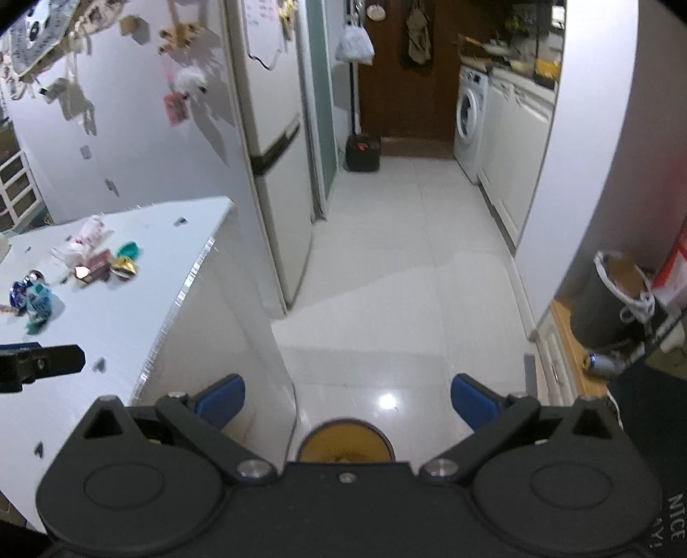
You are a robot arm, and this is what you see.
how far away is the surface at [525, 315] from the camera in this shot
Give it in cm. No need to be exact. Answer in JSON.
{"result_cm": 125}
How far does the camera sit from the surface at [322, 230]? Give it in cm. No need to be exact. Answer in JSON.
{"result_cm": 178}
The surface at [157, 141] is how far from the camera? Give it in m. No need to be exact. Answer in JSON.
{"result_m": 0.78}
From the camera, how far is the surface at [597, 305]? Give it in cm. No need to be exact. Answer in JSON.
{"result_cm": 78}
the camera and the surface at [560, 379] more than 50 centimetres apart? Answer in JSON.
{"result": true}
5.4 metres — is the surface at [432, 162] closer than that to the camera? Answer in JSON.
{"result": true}
